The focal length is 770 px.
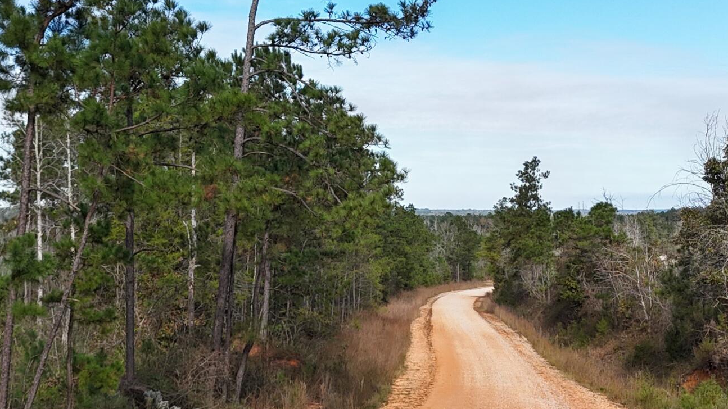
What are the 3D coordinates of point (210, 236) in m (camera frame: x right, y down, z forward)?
(-3.87, 0.79, 18.69)

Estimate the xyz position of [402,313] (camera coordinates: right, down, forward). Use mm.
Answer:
(1768, 5518, 39408)

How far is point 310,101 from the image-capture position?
15766 mm

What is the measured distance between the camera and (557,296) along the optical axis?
36.3m

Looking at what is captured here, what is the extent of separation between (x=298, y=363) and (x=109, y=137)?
9.92 m

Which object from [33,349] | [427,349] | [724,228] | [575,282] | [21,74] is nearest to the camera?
[21,74]

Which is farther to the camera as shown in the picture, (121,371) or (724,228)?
(724,228)

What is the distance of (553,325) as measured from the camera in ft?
115

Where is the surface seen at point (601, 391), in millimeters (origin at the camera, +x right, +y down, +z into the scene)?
(5296, 4279, 18346)

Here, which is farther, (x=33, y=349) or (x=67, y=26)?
(x=33, y=349)

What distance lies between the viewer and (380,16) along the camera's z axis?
13.8 meters

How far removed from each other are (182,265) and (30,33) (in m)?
12.6

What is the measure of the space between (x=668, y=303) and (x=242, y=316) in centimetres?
1292

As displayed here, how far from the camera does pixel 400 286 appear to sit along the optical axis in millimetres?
60686

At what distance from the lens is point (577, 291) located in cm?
3316

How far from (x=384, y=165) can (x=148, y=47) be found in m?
8.80

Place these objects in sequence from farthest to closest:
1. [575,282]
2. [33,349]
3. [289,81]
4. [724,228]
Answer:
[575,282] > [724,228] > [289,81] > [33,349]

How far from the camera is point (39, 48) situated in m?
8.62

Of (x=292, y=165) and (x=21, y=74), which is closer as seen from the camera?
(x=21, y=74)

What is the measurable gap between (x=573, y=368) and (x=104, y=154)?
16104 mm

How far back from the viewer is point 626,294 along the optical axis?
27.7 meters

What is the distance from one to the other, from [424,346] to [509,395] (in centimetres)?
867

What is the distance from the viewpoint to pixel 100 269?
382 inches
